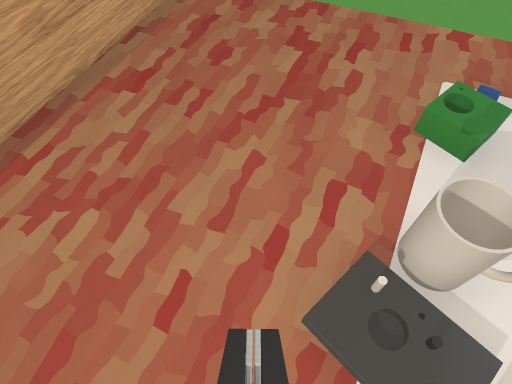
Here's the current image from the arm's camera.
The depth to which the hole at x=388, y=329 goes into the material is 12 mm.
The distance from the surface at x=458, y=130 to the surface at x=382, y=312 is 244 mm.
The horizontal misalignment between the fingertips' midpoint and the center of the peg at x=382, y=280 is 137 mm.
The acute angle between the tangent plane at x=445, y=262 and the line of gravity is 0°.
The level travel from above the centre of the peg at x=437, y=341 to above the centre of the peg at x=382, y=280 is 63 mm.
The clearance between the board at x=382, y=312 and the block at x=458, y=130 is 196 mm.
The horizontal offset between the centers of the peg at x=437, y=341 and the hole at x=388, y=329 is 37 mm.
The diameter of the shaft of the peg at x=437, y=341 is 9 mm.
